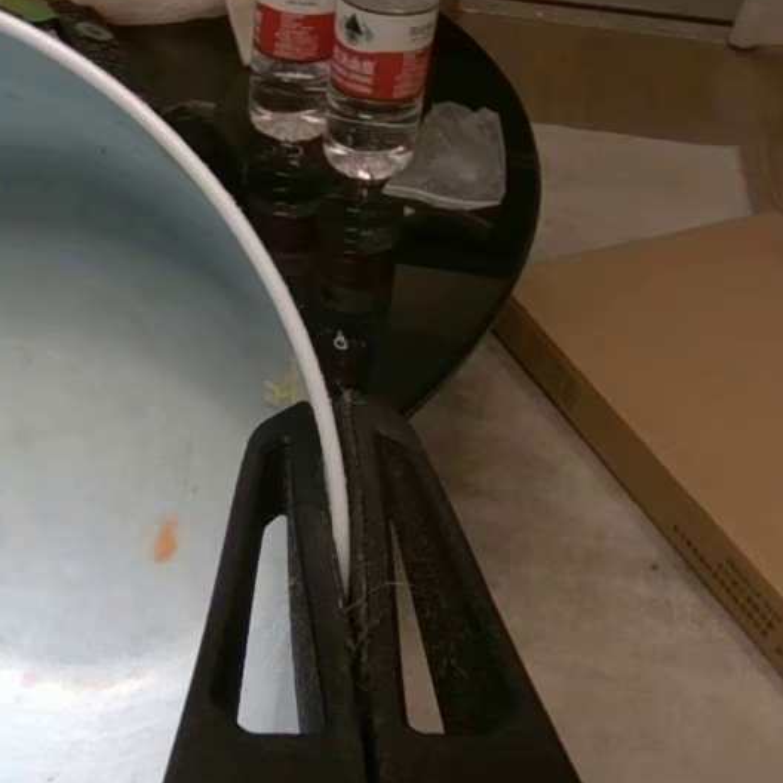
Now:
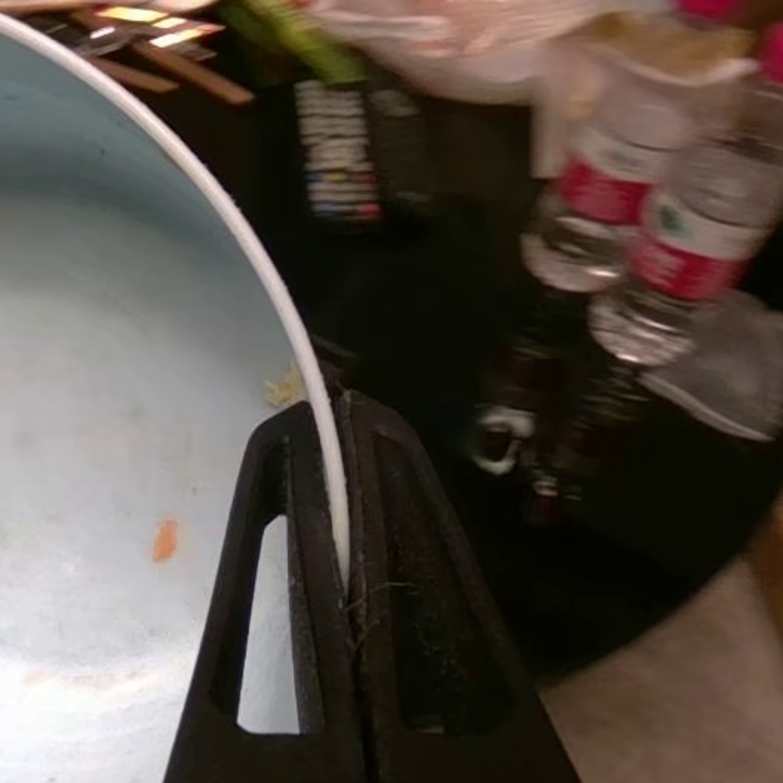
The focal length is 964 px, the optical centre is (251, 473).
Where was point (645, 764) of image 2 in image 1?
[514, 588]
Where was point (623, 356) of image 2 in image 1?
[361, 176]
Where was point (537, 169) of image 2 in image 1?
[243, 58]
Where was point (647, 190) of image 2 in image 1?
[328, 18]
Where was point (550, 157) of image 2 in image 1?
[249, 43]
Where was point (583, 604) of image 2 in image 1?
[386, 363]
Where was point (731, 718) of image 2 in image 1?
[573, 528]
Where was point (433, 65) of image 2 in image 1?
out of view
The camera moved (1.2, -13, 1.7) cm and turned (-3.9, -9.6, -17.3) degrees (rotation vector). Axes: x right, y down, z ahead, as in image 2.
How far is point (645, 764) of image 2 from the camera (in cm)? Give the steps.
In image 1: (514, 588)
Lens distortion: small
With the camera's turn undone = (514, 588) rotated by (3.9, 9.6, 17.3) degrees = (652, 629)
Disparity in y = 629 - 764 = -135 px
Pixels from centre = 629 - 473 = 156 px
Depth = (focal length * move down - pixels from centre * move ahead) / disparity = (964 * (-13) - 156 * 1.7) / (-135) = (-12532 - 265.2) / (-135) = -12797.2 / (-135) = 94.8 cm
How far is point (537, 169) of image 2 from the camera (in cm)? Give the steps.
In image 1: (243, 58)
Lens distortion: small
With the camera's turn undone = (243, 58) rotated by (3.9, 9.6, 17.3) degrees = (548, 10)
Disparity in y = 10 - 169 = -159 px
Pixels from centre = 10 - 473 = -463 px
Depth = (focal length * move down - pixels from centre * move ahead) / disparity = (964 * (-13) - (-463) * 1.7) / (-159) = (-12532 - (-787.1)) / (-159) = -11744.9 / (-159) = 73.9 cm
